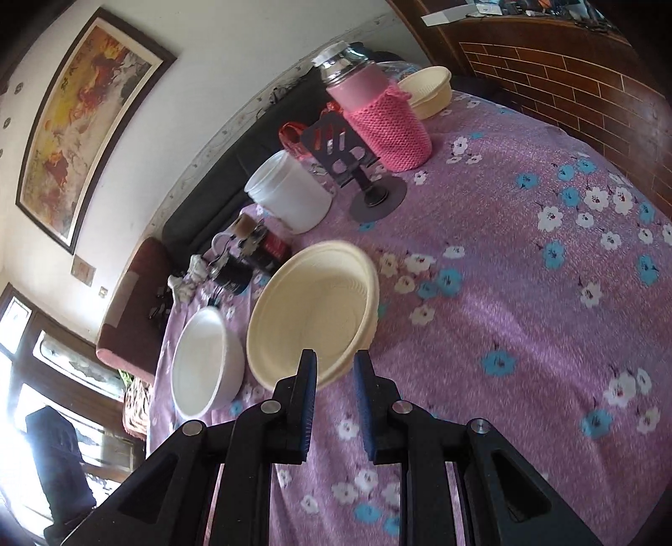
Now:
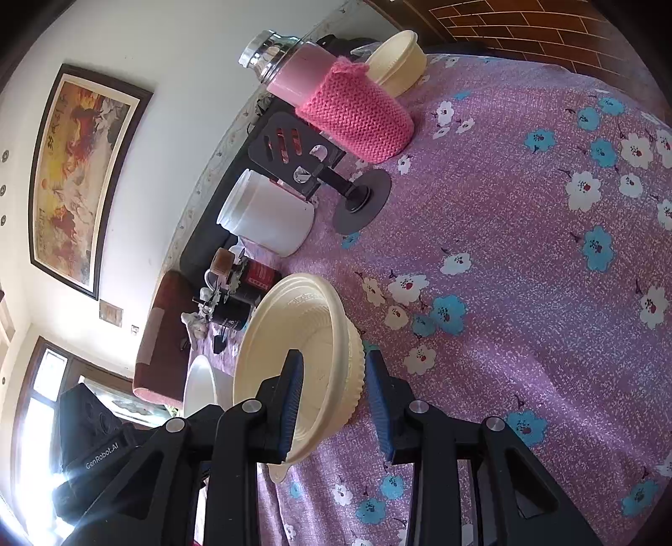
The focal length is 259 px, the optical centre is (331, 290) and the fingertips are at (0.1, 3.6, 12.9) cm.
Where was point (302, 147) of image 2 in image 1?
[345, 145]
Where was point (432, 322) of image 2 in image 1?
[435, 287]
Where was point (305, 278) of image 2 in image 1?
[339, 245]
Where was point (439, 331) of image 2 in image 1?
[439, 295]
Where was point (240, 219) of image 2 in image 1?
[271, 192]
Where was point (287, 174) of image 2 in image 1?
[328, 163]
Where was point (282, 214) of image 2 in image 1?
[306, 196]
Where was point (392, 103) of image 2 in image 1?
[420, 128]
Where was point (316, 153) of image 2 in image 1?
[354, 152]
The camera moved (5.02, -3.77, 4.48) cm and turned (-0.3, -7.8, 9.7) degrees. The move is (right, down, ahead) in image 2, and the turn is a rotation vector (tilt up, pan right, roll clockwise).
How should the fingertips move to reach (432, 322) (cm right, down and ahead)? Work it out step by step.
In image 1: (435, 287)
Lens distortion: small
Corrected for the turn = (435, 287) rotated by (0.3, 7.8, -9.7) degrees = (476, 264)
Shift in y = 264 - 322 = -58 px
Pixels from centre = 264 - 290 = -26 px
Depth = (focal length * move down - pixels from centre * move ahead) / shift = (259 * (-3.77) - (-26) * 4.48) / (-58) = (-976.43 - (-116.48)) / (-58) = -859.95 / (-58) = 14.8 cm
Right of the camera ~ 6.1 cm
Down from the camera ~ 2.0 cm
Offset = (right, down, depth) - fingertips = (6.1, 2.0, 14.8) - (0.1, 3.6, 12.9) = (6.0, -1.6, 1.9) cm
Is that point where the fingertips would close? no
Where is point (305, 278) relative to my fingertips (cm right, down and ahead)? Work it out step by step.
In image 1: (339, 245)
Lens distortion: small
Corrected for the turn = (339, 245) rotated by (0.3, 7.8, -9.7) degrees = (367, 239)
Shift in x = 367 - 305 = 62 px
Pixels from centre = 367 - 331 = 36 px
Depth = (focal length * move right - pixels from centre * move ahead) / shift = (259 * 5.02 - 36 * 4.48) / 62 = (1300.18 - 161.28) / 62 = 1138.9 / 62 = 18.4 cm
Right of the camera = (x - centre x) * depth / focal length = (305 - 331) * 18.4 / 259 = -1.8 cm
Down from the camera = (y - centre y) * depth / focal length = (278 - 290) * 18.4 / 259 = -0.9 cm
Offset = (right, down, depth) - fingertips = (-1.8, -0.9, 18.4) - (0.1, 3.6, 12.9) = (-1.9, -4.5, 5.5) cm
Is that point where the fingertips would close? no
